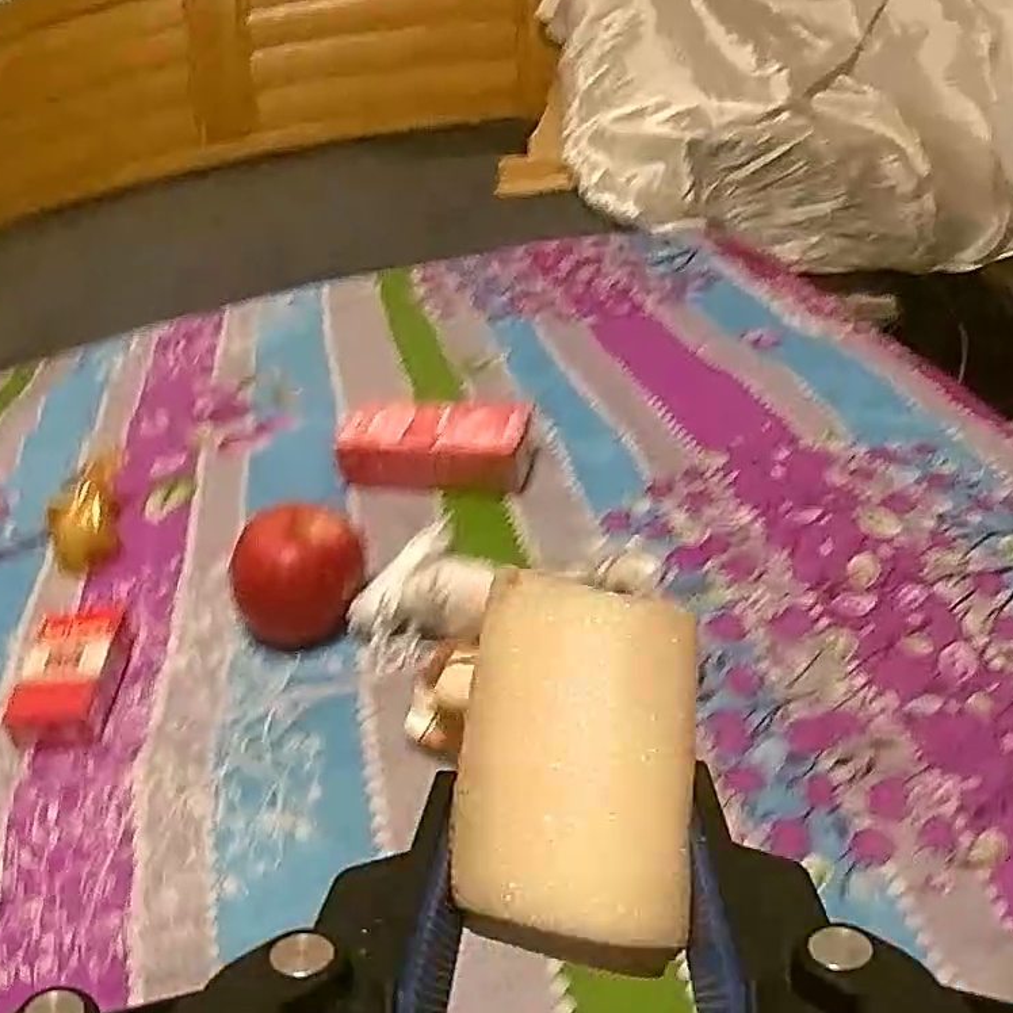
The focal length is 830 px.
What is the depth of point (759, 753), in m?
0.368
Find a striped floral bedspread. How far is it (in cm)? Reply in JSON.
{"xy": [834, 541], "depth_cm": 48.2}
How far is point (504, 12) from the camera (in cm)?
147.1
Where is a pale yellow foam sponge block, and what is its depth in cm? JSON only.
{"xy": [577, 773], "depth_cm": 10.1}
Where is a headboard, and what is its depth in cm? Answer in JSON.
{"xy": [239, 39], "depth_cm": 135.0}
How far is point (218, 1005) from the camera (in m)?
0.066
